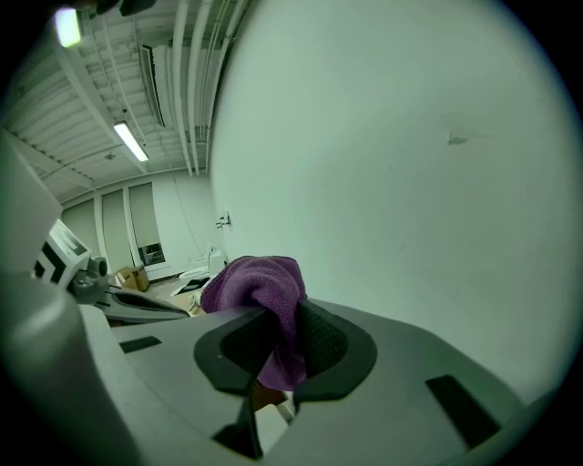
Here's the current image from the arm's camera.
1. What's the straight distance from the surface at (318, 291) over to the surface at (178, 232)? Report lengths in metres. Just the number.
3.84
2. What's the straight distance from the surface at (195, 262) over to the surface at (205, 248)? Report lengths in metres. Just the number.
0.49
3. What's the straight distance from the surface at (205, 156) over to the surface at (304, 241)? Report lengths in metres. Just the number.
3.35
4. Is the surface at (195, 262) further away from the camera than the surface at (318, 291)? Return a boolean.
True
